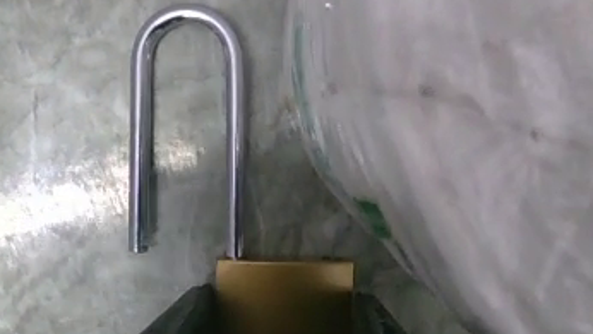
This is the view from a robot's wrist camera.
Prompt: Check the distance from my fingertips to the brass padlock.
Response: Roughly 0.008 m.

